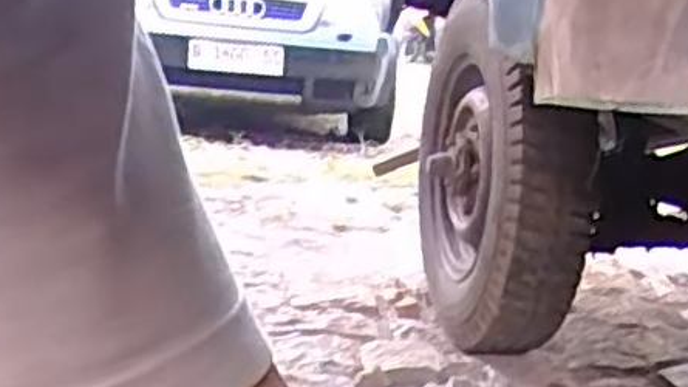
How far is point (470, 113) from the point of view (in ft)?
6.11

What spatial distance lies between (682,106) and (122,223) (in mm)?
706

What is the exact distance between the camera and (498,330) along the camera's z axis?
1.82 metres

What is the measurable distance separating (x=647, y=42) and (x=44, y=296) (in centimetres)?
79.9

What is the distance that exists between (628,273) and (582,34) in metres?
1.60

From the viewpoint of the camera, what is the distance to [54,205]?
9.03 inches

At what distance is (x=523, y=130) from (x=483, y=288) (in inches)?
12.37

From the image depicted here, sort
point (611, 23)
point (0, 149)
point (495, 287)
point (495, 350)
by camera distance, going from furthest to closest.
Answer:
point (495, 350) → point (495, 287) → point (611, 23) → point (0, 149)

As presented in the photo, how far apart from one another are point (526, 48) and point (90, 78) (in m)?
1.18

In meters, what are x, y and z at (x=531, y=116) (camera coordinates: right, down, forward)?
(0.288, -0.118, 1.555)

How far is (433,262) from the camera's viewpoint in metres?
2.10

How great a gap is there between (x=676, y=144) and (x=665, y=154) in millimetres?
63

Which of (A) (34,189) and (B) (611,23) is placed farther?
(B) (611,23)

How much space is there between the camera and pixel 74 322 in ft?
0.76

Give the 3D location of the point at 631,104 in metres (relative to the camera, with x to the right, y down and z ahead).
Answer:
(0.274, -0.085, 0.958)

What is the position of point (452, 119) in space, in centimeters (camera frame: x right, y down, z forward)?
(20.7, -14.0, 193.6)

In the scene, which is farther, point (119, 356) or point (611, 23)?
point (611, 23)

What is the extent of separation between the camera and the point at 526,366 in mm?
1905

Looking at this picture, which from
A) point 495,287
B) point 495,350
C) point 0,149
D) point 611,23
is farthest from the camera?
point 495,350

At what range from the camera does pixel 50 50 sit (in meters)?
0.23

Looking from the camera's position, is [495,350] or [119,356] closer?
[119,356]

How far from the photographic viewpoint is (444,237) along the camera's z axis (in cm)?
204.2

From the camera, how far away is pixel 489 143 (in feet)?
5.63
